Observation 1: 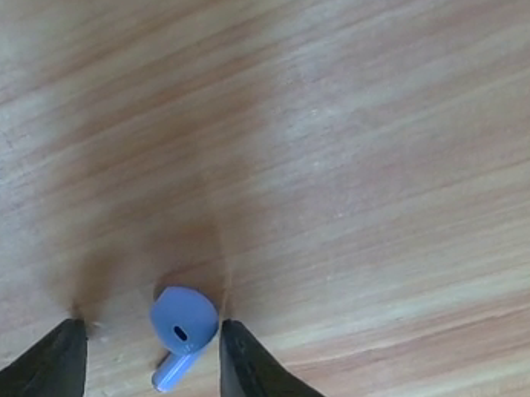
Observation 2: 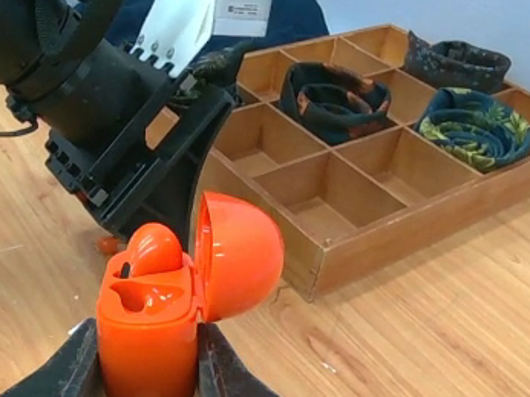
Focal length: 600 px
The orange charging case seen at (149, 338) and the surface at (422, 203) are 36.4 centimeters apart.
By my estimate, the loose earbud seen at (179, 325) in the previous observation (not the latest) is 13.6 centimeters from the camera.
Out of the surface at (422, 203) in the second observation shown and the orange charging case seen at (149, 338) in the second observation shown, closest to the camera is the orange charging case seen at (149, 338) in the second observation shown.
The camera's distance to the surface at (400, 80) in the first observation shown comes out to 12.7 centimeters.
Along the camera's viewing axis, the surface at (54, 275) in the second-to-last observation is 13.6 centimeters out.
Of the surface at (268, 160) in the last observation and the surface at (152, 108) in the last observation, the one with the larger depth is the surface at (268, 160) in the last observation.
